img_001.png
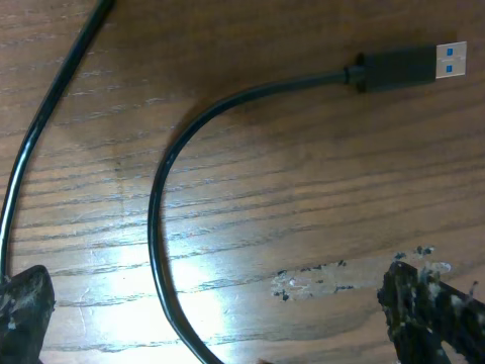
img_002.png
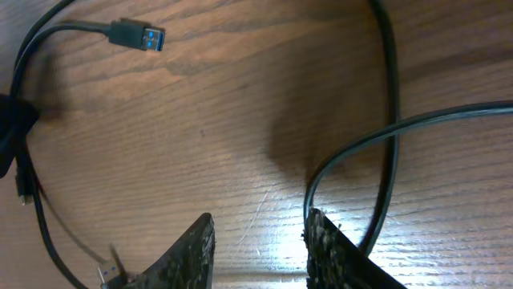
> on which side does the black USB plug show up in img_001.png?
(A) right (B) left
A
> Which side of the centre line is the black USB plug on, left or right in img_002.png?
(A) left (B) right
A
